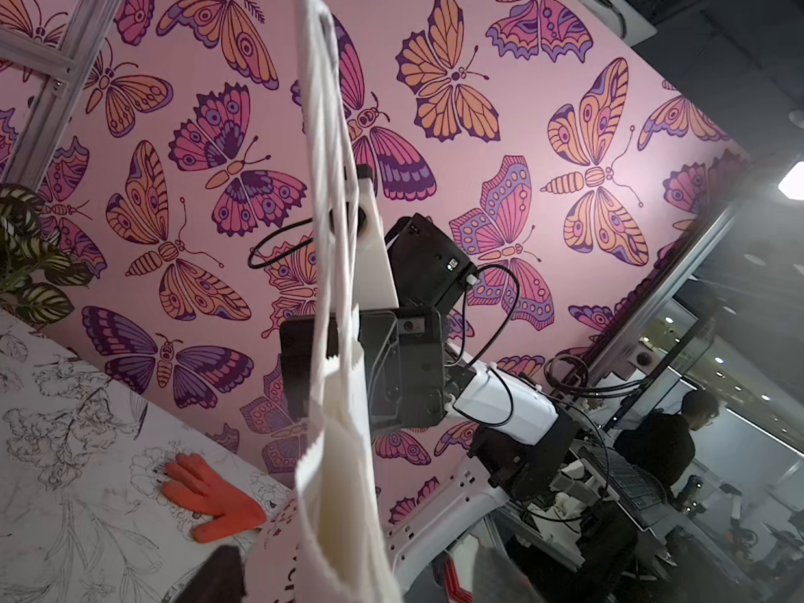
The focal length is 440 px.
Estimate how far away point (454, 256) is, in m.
0.33
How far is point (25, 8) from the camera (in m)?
0.57
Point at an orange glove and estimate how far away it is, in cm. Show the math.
Pixel: (197, 489)
Opposite edges: (164, 469), (239, 532)
Apparent size = √((239 - 164)² + (532 - 469)²) = 98 px
True size ≈ 14.8 cm
Depth = focal length × true size / apparent size = 440 × 14.8 / 98 = 66.4 cm
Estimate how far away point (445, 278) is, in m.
0.33
